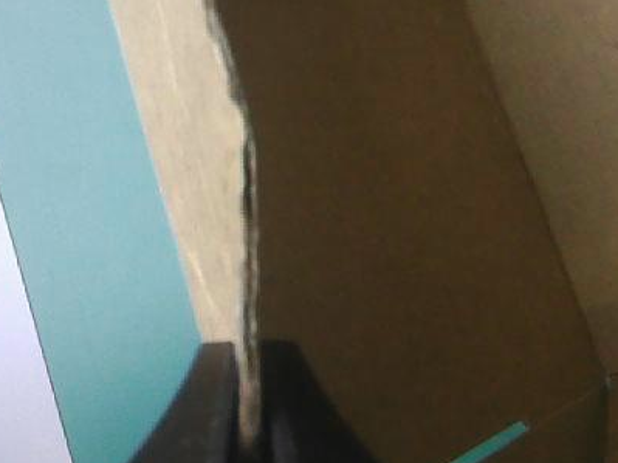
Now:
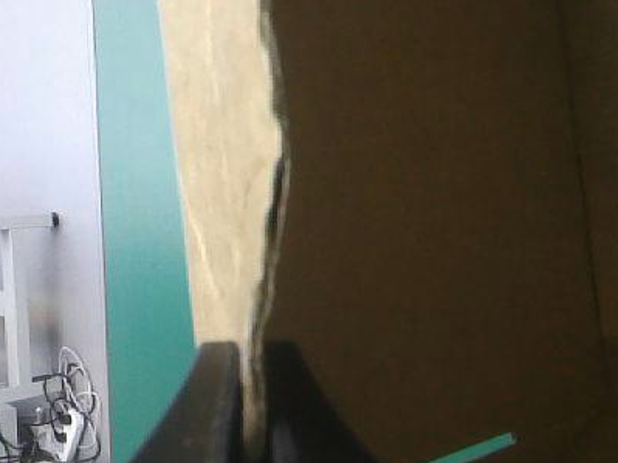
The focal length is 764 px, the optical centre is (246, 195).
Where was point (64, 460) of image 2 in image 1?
out of view
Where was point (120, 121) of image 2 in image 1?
[51, 196]
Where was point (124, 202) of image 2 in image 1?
[77, 280]
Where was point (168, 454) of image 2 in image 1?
on the gripper
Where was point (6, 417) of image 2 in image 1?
out of view
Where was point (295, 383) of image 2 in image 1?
on the gripper
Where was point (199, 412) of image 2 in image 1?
on the gripper
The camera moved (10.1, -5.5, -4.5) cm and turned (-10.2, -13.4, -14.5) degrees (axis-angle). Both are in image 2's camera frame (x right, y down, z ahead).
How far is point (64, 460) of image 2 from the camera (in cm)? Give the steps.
In image 1: out of view, so can't triangulate
Depth ≈ 311.4 cm
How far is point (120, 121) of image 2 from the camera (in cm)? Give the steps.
In image 1: (51, 196)
Lens distortion: small
Without the rotation = (51, 196) rotated by (10.2, 13.4, 14.5) degrees = (253, 35)
Shift in x = 253 - 120 = 133 px
Pixels from centre = 253 - 246 = 7 px
Depth = (focal length * move right - pixels from centre * move ahead) / shift = (764 * 10.1 - 7 * (-4.5)) / 133 = (7716.4 - (-31.5)) / 133 = 7747.9 / 133 = 58.3 cm
